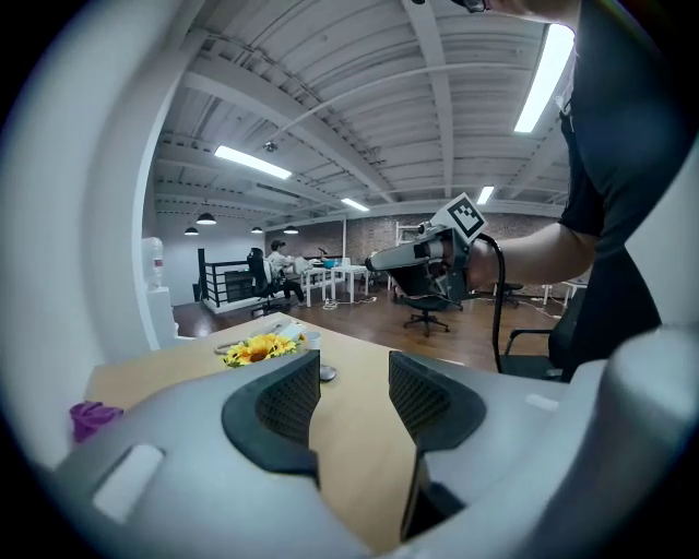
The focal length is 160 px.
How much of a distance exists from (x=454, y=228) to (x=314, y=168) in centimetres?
394.6

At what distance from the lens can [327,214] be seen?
217.53 inches

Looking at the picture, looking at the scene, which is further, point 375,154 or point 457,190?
point 457,190

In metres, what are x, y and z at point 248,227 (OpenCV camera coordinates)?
(-3.687, -1.764, 5.291)

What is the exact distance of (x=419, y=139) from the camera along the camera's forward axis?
2097mm

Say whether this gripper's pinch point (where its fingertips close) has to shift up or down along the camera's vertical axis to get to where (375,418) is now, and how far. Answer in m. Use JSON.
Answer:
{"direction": "down", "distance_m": 0.288}

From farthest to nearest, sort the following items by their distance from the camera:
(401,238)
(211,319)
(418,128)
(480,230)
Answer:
(401,238) → (211,319) → (418,128) → (480,230)

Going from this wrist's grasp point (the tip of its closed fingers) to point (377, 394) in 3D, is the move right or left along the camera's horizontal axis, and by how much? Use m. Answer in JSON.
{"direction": "right", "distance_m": 0.066}

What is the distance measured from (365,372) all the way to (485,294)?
5.238 meters

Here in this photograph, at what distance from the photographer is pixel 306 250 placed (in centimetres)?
571.8

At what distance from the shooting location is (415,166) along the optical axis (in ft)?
9.805

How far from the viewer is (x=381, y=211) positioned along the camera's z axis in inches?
201.50

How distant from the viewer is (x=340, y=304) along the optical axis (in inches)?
139.58

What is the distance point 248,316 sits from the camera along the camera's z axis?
268.7 centimetres

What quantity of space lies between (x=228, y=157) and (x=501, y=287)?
8.960 feet

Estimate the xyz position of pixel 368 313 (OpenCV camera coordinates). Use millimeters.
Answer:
(339, 704, 3016)

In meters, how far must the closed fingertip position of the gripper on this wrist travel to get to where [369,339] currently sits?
2.176

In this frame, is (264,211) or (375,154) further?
(264,211)

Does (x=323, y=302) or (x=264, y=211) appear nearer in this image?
(x=323, y=302)

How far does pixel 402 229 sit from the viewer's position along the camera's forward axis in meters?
4.943

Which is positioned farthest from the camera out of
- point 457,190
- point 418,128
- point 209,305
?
point 457,190

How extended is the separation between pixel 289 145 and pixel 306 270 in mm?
2380

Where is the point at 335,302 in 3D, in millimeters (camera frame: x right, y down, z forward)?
(-324, 596, 3622)

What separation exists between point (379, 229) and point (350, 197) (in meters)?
1.405

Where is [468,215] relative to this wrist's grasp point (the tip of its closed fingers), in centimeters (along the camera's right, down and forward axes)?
(16.5, -14.3, 9.5)

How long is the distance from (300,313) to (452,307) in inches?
123.36

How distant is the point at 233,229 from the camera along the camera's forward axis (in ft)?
16.082
